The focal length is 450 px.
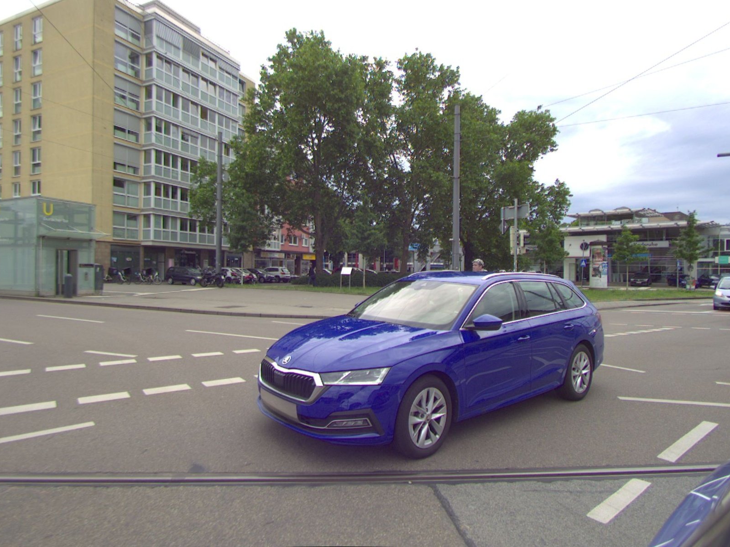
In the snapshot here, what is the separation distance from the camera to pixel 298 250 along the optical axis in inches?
2411

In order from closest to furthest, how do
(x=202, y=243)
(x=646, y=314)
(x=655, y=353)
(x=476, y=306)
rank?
1. (x=476, y=306)
2. (x=655, y=353)
3. (x=646, y=314)
4. (x=202, y=243)

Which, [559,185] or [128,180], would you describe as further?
[559,185]

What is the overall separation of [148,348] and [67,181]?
116 ft

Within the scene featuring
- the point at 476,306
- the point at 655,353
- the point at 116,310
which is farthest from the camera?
the point at 116,310

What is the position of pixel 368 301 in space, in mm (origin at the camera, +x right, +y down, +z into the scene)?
(35, 309, 5297)

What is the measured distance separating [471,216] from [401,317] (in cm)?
4188

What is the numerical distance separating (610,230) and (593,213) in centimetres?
542

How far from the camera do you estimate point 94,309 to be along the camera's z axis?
14.8 metres

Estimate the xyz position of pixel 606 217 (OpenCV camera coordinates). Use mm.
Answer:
(39121, -8841, 75822)

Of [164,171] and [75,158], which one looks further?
[164,171]

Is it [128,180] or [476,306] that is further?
[128,180]

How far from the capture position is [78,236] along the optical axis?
20199mm

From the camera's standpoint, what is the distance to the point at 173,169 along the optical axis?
131 feet

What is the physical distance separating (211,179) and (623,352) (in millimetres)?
33848

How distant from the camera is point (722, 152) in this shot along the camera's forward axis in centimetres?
1880

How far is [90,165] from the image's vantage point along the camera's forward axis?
34119 millimetres

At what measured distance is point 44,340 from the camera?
27.4 ft

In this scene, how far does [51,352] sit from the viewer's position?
714 cm

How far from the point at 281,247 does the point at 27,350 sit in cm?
5164

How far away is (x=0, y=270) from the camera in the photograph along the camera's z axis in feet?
64.5

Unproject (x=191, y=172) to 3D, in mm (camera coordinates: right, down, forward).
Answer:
(-16432, -9255, 42069)

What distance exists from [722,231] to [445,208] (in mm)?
37571
